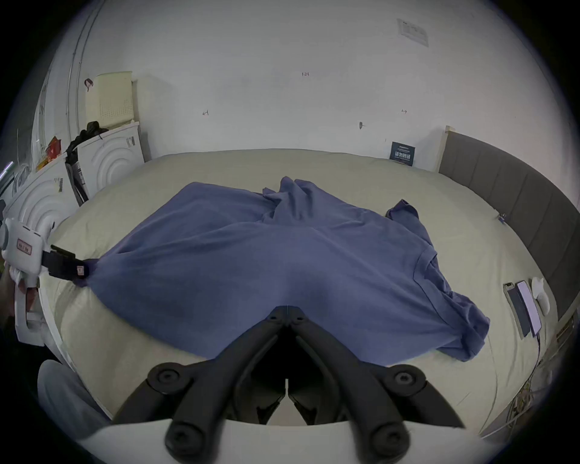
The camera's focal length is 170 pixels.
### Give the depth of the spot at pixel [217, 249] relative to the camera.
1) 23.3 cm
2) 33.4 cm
1)

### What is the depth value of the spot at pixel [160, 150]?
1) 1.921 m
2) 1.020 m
2)

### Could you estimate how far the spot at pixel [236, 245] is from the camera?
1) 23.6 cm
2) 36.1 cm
1)

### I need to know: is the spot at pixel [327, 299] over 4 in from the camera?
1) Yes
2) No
1)

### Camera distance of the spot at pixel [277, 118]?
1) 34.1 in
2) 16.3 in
1)

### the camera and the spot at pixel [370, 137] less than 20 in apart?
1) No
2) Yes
1)

